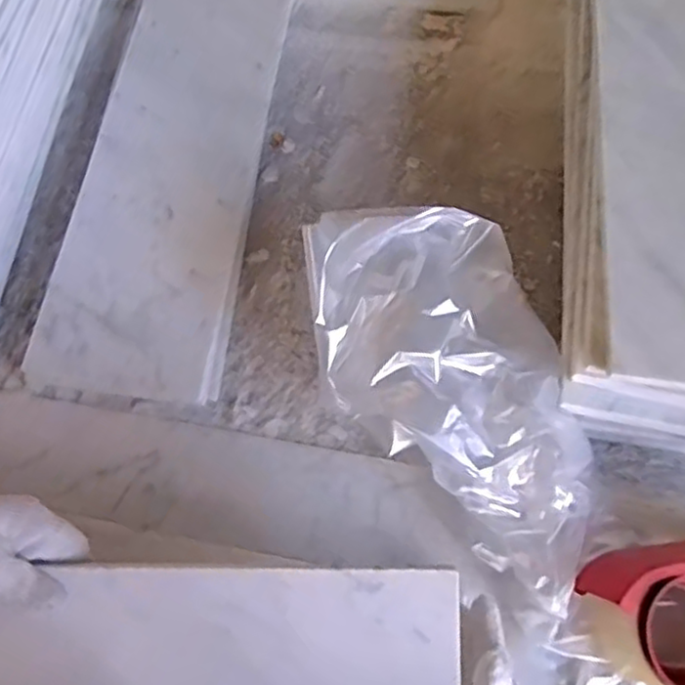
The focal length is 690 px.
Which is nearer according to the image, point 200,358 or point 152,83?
point 200,358

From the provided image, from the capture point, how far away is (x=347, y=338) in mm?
501

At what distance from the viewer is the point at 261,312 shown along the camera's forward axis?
0.614 meters

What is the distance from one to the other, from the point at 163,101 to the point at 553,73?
0.399 meters

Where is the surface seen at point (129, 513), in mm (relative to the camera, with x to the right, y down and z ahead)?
(-170, 136, 540)

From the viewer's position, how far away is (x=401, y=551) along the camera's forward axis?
538 mm

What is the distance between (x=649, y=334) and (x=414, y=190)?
0.873 ft

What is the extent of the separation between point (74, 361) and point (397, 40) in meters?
0.470

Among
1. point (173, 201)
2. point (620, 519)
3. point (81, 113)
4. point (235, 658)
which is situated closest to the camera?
point (235, 658)

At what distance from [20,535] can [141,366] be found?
0.595 feet

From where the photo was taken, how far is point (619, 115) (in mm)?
551

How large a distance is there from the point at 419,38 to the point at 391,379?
0.428 m

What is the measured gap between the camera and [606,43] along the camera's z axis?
0.576 metres

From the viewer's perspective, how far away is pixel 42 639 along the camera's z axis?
39.7cm

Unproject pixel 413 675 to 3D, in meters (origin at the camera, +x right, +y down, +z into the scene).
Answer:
(0.041, 0.196, 0.418)

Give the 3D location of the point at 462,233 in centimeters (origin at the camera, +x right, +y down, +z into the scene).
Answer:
(9.3, -8.7, 55.0)

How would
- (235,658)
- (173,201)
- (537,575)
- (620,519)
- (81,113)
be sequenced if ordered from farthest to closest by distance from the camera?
(81,113) > (173,201) > (620,519) > (537,575) > (235,658)

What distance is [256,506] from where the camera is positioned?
0.545m

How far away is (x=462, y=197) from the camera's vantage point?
66.6 cm

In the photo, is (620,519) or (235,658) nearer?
(235,658)

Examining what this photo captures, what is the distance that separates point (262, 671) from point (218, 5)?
0.624 meters

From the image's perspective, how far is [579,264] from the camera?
54.5 centimetres

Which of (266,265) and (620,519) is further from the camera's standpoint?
(266,265)
